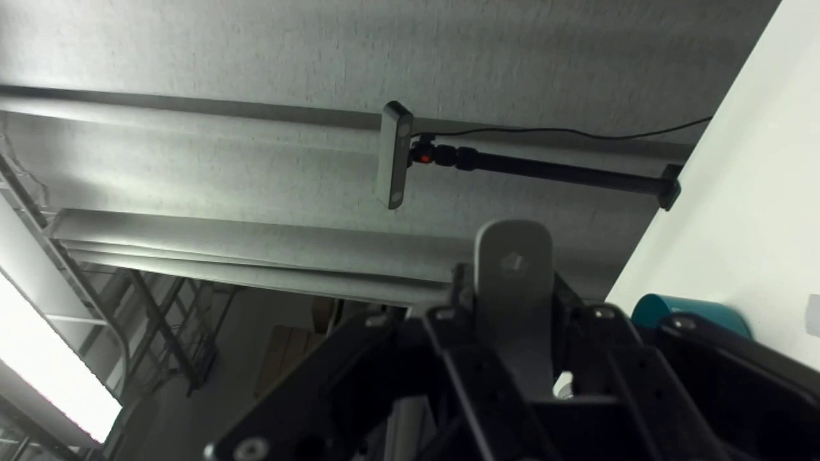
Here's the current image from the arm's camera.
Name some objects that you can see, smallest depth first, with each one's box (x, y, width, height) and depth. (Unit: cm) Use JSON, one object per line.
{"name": "black camera pole", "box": [407, 134, 275, 77], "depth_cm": 67.6}
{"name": "gray curtain", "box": [0, 0, 777, 303], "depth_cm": 142.0}
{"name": "metal rack", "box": [0, 155, 239, 253], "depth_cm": 277.3}

